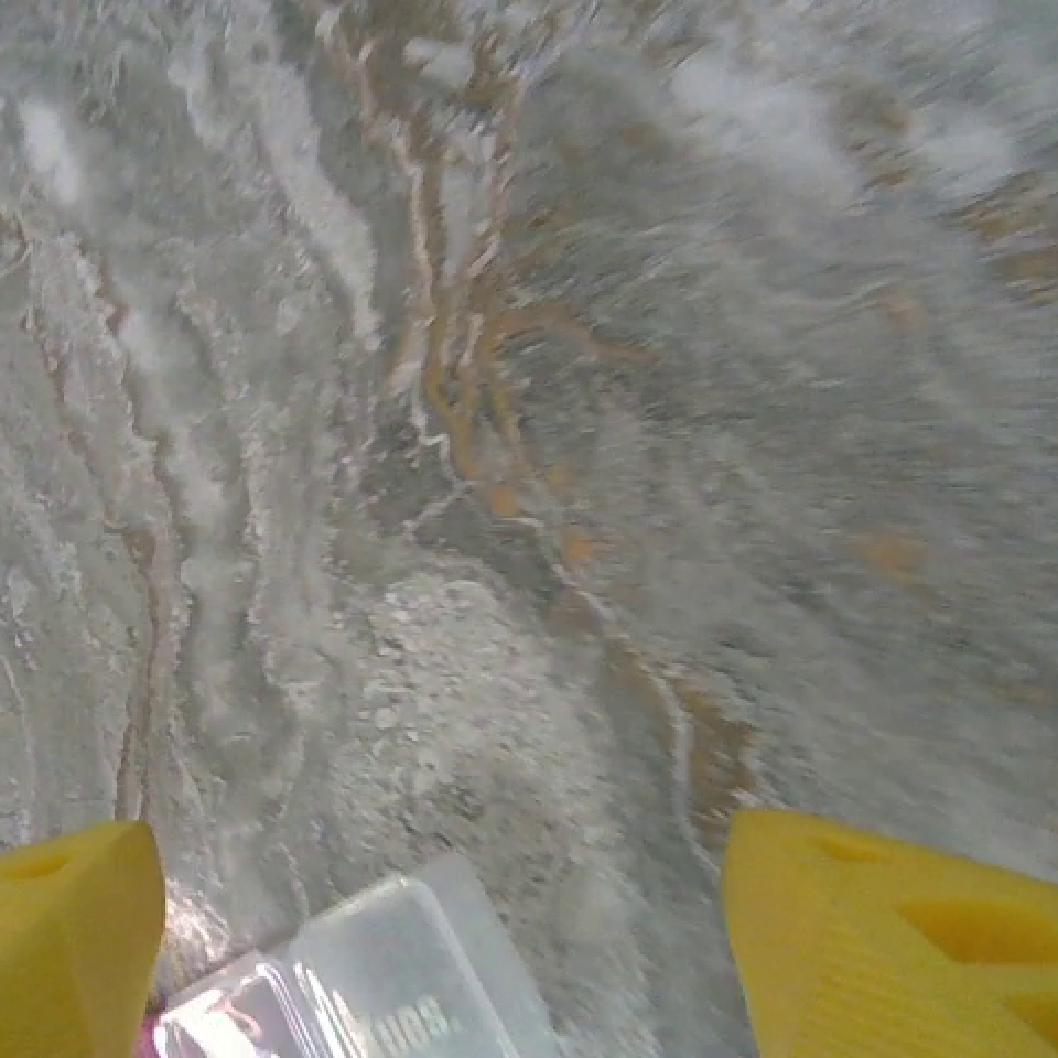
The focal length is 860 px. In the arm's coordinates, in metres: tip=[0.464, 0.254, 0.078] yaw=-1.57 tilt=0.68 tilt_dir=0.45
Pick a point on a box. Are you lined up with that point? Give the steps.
Box: at (375, 988)
Spot straight below the gripper: (554, 787)
Error right in the image ~ -0.035 m
Error up in the image ~ -0.037 m
Image right, in the arm's axes = (cos(yaw), sin(yaw)) = (cos(-1.57), sin(-1.57)) = (0.001, -1.000)
Image up, in the arm's axes = (-sin(yaw), cos(yaw)) = (1.000, 0.001)
Move = error right * image right + error up * image up = -0.035 * (0.001, -1.000) + (-0.037) * (1.000, 0.001) = (-0.037, 0.035) m
Target = tip + move = (0.464, 0.254) + (-0.037, 0.035) = (0.427, 0.289) m
Distance to move = sqrt((-0.037)**2 + 0.035**2) = 0.051 m
Lined up (within 0.02 m)? 0.051 >= 0.02, so no
